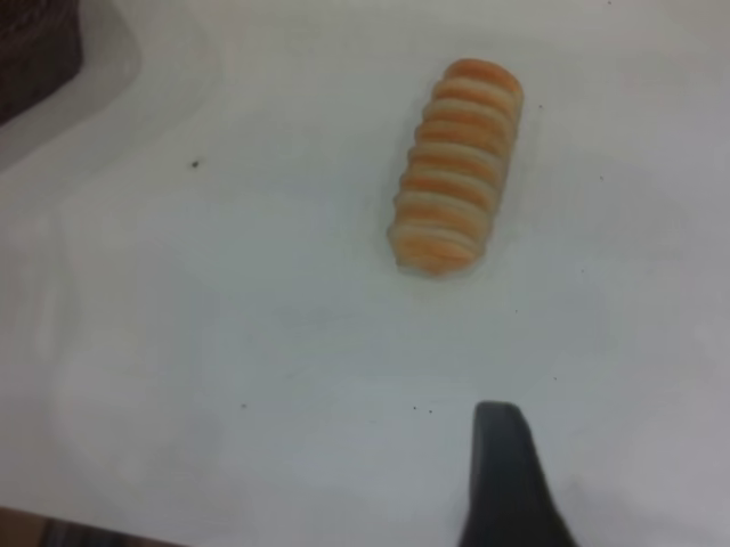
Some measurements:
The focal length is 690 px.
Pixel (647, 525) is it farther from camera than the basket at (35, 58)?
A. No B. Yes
A
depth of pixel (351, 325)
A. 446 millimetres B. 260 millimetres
A
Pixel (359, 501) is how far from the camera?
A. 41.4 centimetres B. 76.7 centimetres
A
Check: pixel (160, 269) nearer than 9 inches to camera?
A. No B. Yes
A
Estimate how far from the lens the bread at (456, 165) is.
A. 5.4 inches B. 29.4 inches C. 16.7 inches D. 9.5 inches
C
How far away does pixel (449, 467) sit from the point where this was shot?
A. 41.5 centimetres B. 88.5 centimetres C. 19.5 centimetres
A
